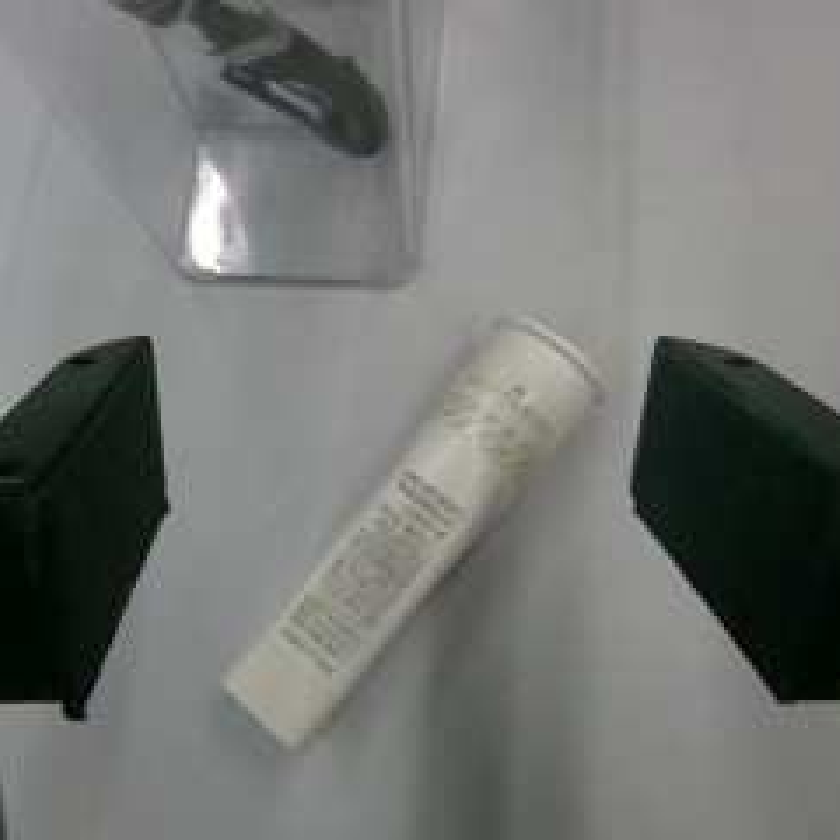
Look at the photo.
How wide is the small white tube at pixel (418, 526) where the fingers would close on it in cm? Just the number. 2
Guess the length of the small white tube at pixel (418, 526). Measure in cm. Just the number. 9
